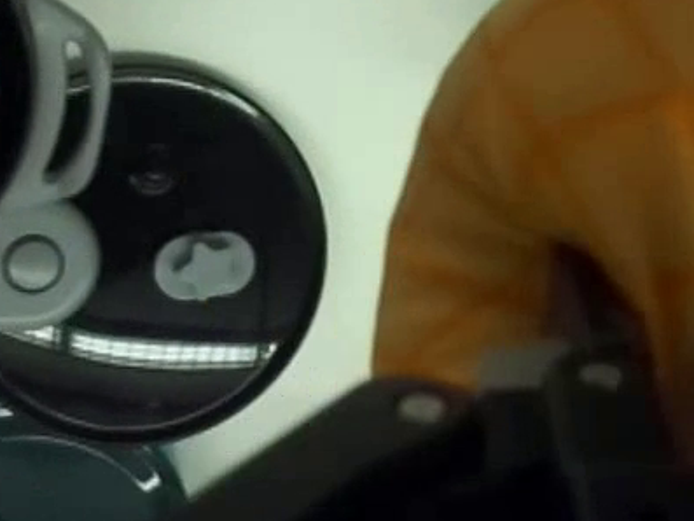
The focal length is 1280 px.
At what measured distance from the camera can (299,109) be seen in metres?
0.419

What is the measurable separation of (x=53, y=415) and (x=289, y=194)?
0.329 feet

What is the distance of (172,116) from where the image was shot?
393 mm

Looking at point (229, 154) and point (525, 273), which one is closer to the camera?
point (525, 273)

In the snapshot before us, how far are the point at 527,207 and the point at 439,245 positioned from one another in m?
0.016

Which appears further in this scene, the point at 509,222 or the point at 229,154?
the point at 229,154

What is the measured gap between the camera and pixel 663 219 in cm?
15.1

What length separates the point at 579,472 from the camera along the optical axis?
4.15 inches

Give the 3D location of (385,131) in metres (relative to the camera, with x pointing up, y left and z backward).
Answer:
(0.044, -0.013, -0.430)

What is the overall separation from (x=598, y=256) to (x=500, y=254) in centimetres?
1.8

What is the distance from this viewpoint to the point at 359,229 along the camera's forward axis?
0.445m

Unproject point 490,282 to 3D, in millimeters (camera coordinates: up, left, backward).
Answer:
(-3, -19, -170)

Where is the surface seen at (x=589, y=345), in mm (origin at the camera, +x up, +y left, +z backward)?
(-9, -26, -134)

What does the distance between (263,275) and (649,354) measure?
0.893 ft

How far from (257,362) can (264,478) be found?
1.004ft

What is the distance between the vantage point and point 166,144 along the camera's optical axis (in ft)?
1.288

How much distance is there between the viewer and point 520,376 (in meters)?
0.142

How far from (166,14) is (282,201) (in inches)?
2.70

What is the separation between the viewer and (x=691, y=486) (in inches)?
4.03

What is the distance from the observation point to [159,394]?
412 mm

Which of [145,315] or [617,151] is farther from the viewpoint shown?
[145,315]
